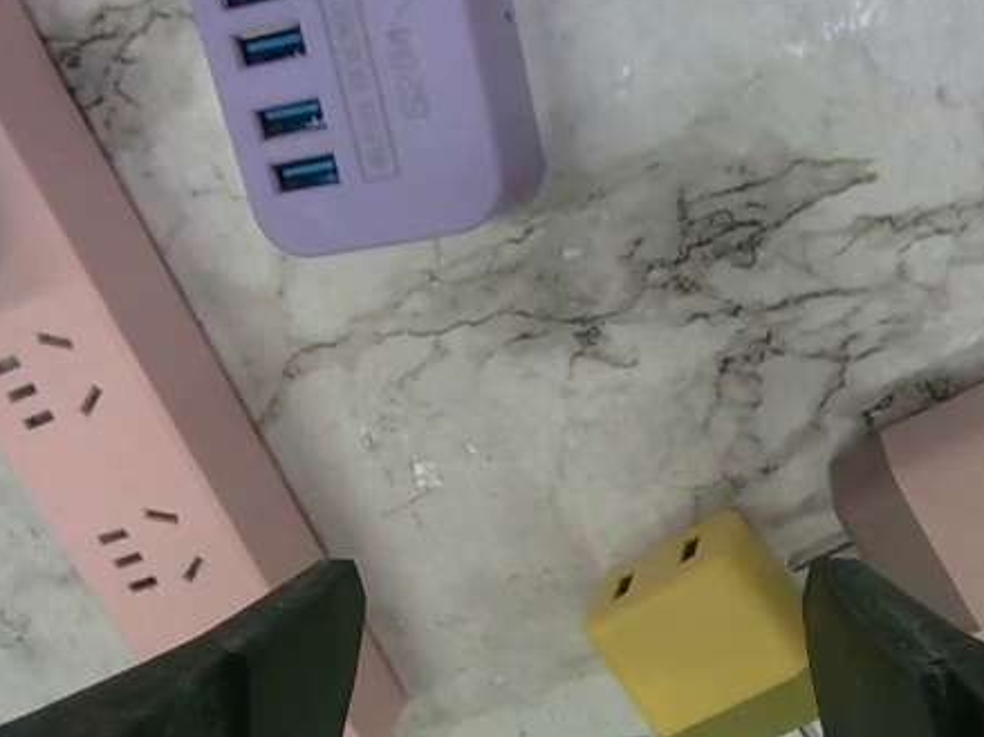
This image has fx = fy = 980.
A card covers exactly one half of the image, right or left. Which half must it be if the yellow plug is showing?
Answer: Left
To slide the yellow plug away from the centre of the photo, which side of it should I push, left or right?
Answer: Left
